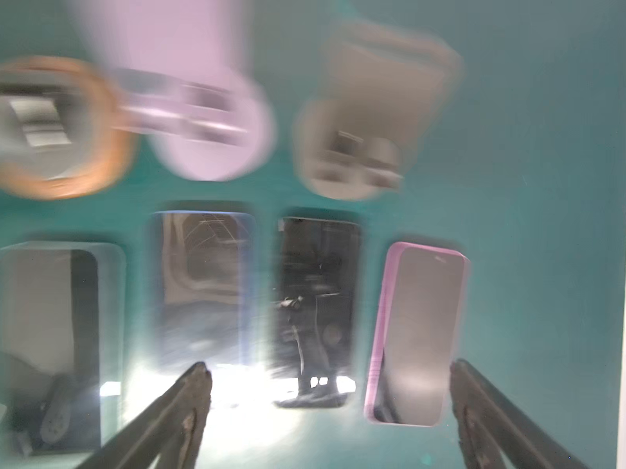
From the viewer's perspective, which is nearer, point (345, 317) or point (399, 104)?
point (399, 104)

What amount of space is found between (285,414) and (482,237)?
9.07 inches

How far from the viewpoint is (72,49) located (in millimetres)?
207

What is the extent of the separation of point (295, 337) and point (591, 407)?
313 mm

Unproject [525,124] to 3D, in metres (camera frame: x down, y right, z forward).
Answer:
(-0.099, 0.204, 0.239)

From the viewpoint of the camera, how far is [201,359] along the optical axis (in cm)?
22.0

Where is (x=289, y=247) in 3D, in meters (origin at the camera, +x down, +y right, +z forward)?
(0.010, -0.018, 0.222)

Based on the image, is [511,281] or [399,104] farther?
[511,281]

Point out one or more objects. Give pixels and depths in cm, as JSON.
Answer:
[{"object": "pink-cased phone", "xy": [417, 333], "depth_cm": 23.7}]

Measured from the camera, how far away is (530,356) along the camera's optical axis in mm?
249

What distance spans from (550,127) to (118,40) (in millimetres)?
384

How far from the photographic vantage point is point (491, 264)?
0.242 m

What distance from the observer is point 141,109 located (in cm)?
16.2

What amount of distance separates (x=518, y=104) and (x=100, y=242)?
37.9 cm

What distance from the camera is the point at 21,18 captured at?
204 millimetres

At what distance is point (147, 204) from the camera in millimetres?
215

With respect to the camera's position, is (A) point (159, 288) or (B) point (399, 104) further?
(A) point (159, 288)

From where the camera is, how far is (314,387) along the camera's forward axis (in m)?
0.228
